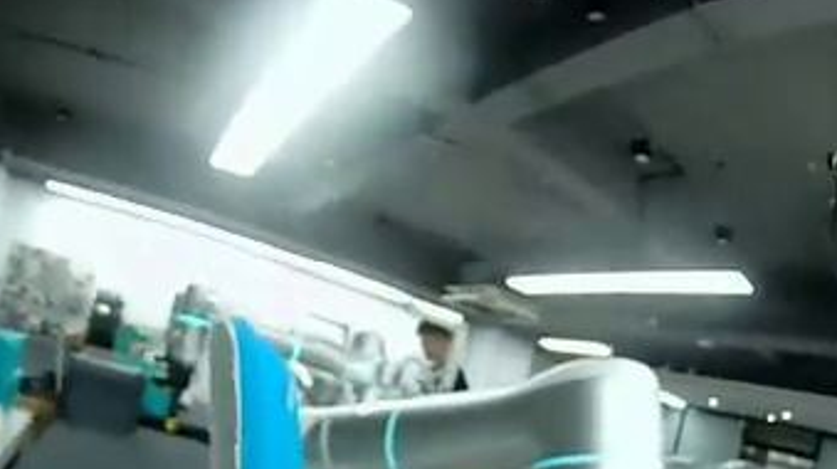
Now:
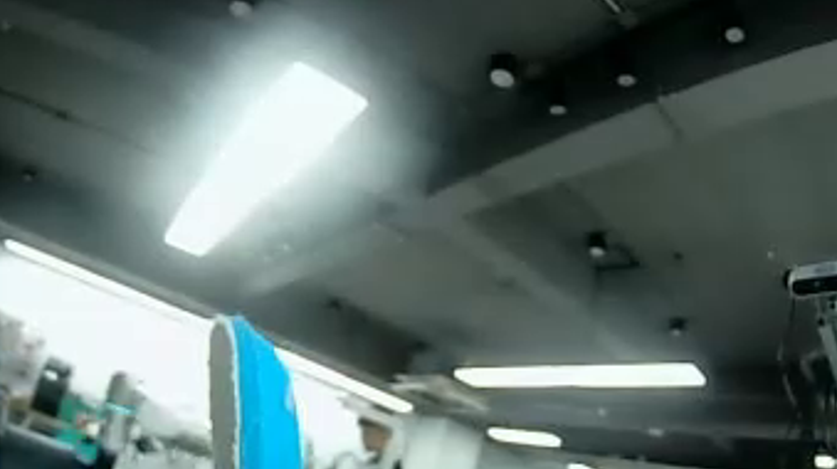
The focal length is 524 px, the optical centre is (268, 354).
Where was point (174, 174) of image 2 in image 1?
[213, 99]
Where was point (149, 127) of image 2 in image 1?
[184, 54]
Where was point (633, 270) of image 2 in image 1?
[677, 178]
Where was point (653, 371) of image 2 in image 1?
[701, 278]
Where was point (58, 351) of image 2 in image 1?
[107, 285]
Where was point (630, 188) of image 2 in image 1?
[671, 95]
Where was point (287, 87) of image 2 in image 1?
[326, 2]
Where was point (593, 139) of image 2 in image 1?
[633, 45]
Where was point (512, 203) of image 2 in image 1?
[555, 111]
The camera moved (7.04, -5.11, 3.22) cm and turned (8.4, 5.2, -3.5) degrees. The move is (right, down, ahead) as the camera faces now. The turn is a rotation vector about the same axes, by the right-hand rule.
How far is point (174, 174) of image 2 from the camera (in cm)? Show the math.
In image 1: (213, 99)
Lens distortion: too large to triangulate
Depth by eye ≈ 392.0 cm
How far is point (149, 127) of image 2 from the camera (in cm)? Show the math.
In image 1: (184, 54)
Lens distortion: too large to triangulate
Depth by eye ≈ 338.6 cm
